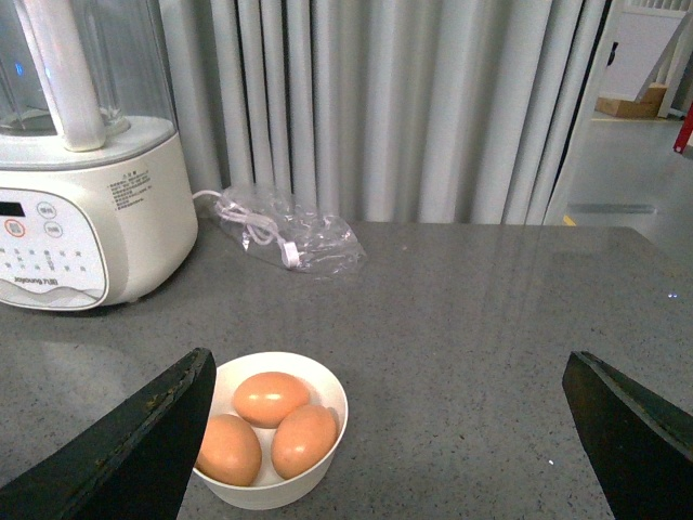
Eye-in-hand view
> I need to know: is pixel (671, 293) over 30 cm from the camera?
Yes.
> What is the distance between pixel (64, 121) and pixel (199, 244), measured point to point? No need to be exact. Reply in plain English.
The 3D distance between pixel (64, 121) and pixel (199, 244) comes to 26 cm.
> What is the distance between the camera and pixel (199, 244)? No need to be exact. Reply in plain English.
In this image, the depth of pixel (199, 244) is roughly 62 cm.
